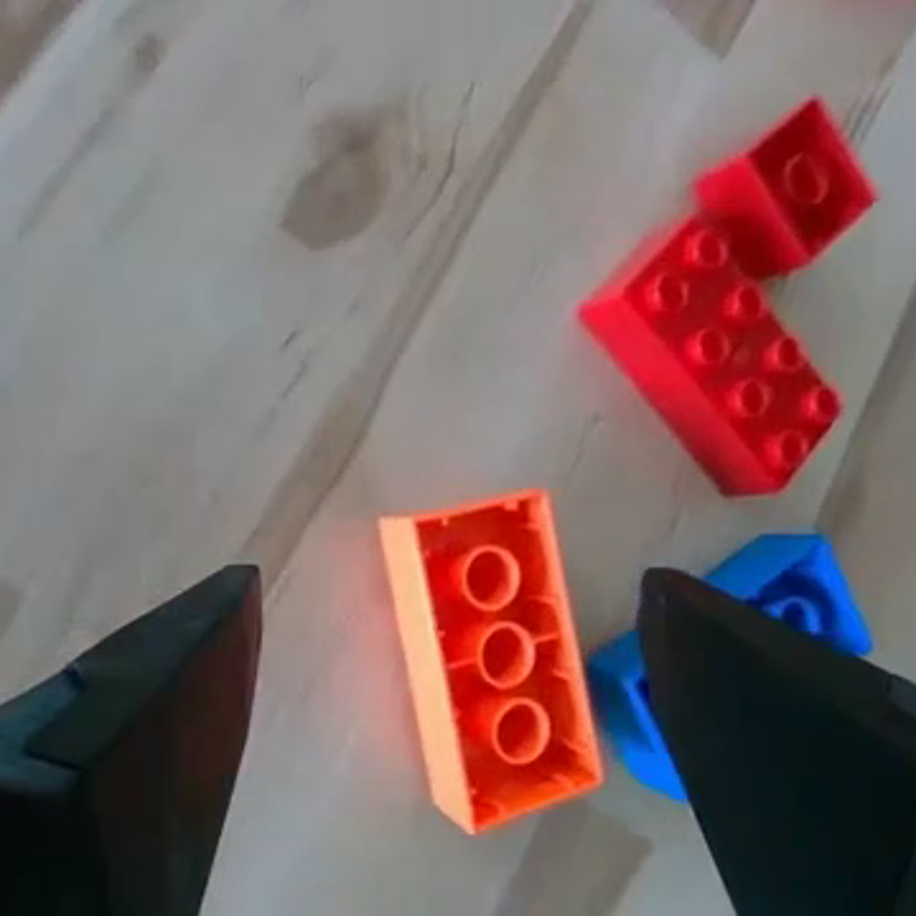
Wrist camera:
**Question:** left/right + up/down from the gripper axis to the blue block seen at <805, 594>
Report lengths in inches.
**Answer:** Right 3.5 in and down 1.6 in

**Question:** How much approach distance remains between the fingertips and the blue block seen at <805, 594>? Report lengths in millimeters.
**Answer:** 78 mm

